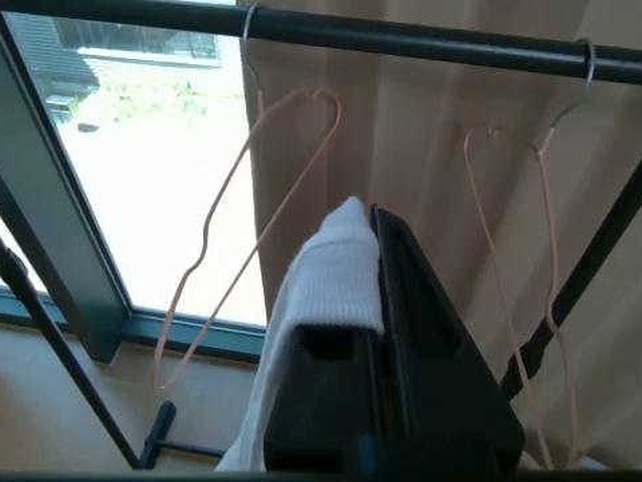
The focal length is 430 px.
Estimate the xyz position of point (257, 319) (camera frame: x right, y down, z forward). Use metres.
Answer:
(-0.215, 0.265, 1.465)

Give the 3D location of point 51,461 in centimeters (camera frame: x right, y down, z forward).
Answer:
(-76.9, 62.8, 123.1)

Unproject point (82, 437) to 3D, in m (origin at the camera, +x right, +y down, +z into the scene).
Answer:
(-0.707, 0.580, 1.279)

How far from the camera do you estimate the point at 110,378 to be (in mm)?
1401

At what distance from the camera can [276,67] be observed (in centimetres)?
57.1

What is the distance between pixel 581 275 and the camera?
425mm

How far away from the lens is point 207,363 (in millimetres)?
1448

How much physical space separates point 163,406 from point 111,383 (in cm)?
20.5

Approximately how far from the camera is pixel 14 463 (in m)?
1.22

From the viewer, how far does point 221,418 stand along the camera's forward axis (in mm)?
1327

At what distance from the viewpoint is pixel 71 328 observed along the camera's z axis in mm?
1345

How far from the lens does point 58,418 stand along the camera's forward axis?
1313mm

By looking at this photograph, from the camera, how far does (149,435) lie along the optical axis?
4.167 feet
